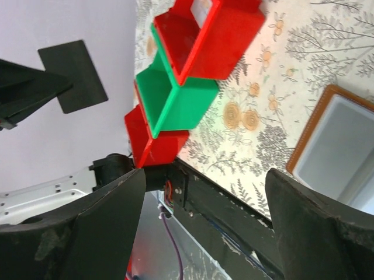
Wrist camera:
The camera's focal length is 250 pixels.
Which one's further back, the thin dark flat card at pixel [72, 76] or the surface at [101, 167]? the surface at [101, 167]
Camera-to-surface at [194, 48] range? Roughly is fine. roughly 29 centimeters
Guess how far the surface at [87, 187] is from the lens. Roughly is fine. roughly 47 centimeters
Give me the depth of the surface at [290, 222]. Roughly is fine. roughly 10 centimeters
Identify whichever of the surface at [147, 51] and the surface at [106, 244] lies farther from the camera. the surface at [147, 51]
